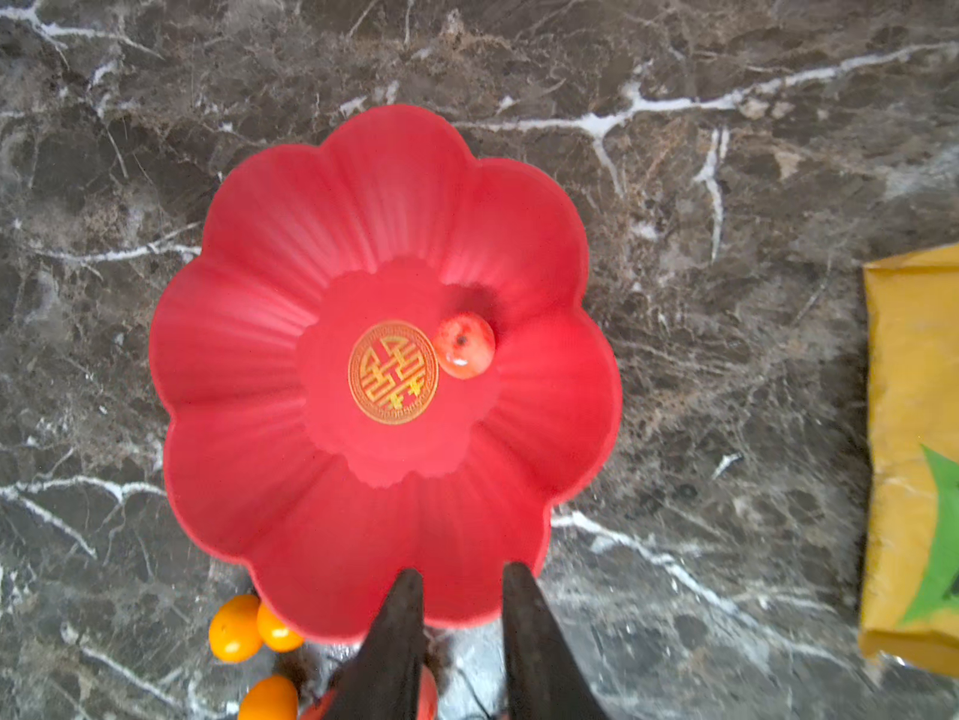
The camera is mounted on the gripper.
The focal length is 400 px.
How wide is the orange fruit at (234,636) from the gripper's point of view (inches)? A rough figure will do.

Looks like 1in.

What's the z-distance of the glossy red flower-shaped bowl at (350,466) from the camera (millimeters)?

The camera is 256mm from the glossy red flower-shaped bowl at (350,466).

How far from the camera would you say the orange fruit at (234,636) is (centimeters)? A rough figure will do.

It's 24cm away.

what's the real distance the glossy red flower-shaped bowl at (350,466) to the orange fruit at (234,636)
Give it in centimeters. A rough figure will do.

The distance is about 11cm.

